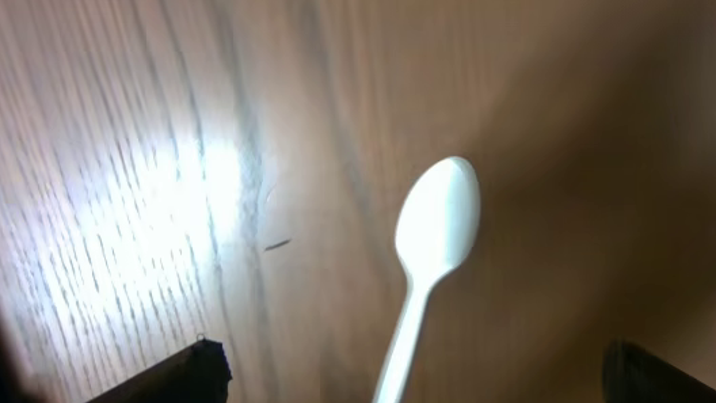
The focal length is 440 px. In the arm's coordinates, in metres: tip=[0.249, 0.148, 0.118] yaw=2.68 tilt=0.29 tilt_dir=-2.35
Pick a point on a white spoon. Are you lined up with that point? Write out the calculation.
White spoon: pixel (438, 220)
Going straight down, the gripper lands at: (384, 228)
Error right in the picture ≈ 0.027 m
Error up in the picture ≈ 0.004 m
Picture right, in the arm's axes = (cos(yaw), sin(yaw)) = (cos(2.68), sin(2.68)) = (-0.895, 0.445)
Picture up, in the arm's axes = (-sin(yaw), cos(yaw)) = (-0.445, -0.895)
Move = error right × picture right + error up × picture up = 0.027 × (-0.895, 0.445) + 0.004 × (-0.445, -0.895) = (-0.026, 0.008) m
Goal = tip + move = (0.249, 0.148) + (-0.026, 0.008) = (0.223, 0.156) m
Distance to move = √((-0.026)² + 0.008²) = 0.027 m
Lined up (within 0.02 m)? 0.027 ≥ 0.02, so no
